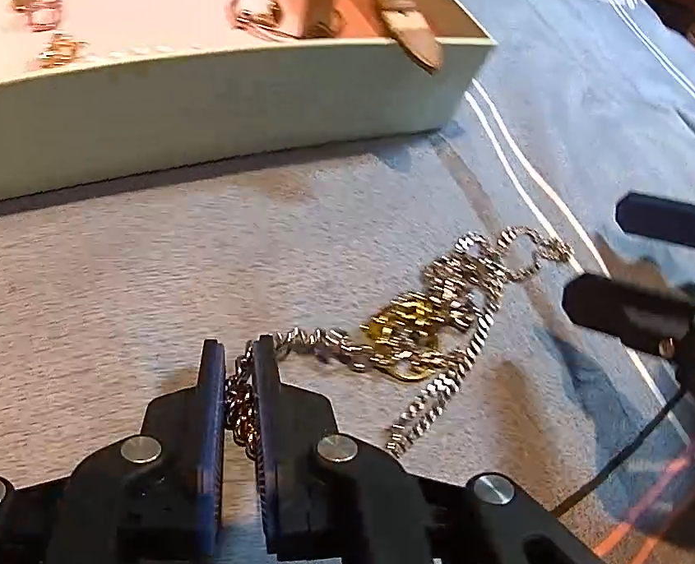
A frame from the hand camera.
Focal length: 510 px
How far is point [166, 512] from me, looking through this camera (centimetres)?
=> Roughly 6.7 centimetres.
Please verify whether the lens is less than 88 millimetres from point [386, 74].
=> No.
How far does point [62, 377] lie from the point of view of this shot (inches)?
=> Roughly 4.4 inches.
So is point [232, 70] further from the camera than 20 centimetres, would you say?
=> No.
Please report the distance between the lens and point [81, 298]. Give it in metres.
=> Roughly 0.125 metres.
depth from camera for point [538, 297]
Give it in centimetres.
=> Roughly 17.9 centimetres.
